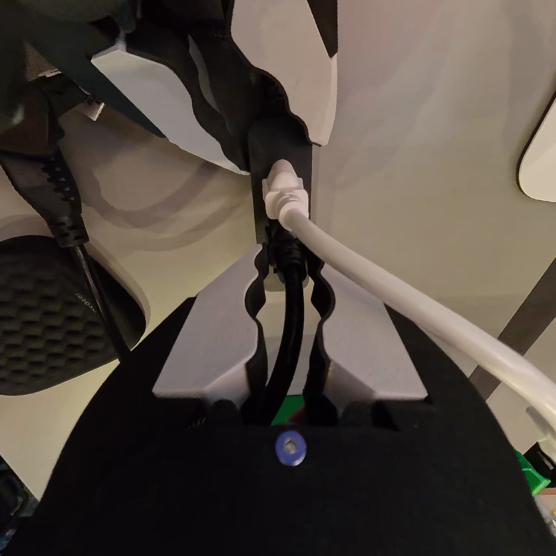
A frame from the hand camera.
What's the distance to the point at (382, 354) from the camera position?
The point at (382, 354) sits about 2.9 inches away.
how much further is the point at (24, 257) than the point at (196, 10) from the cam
About 2.2 inches.
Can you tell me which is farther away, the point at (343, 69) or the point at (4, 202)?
the point at (4, 202)
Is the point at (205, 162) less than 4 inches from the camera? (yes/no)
No
